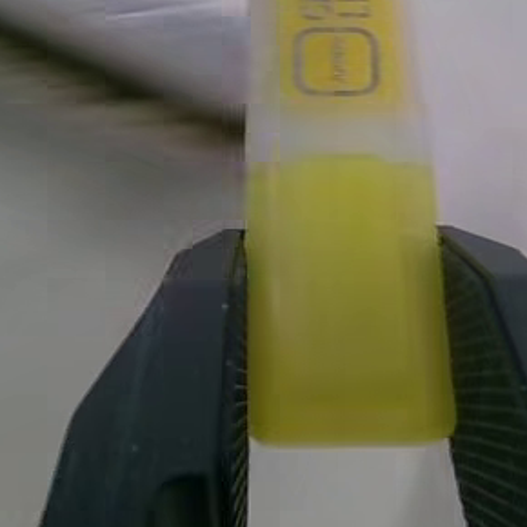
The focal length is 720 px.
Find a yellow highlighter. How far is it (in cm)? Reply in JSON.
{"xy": [346, 317], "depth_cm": 8.6}
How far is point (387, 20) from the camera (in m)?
0.107
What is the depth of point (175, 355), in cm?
6.7
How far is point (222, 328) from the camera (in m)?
0.070
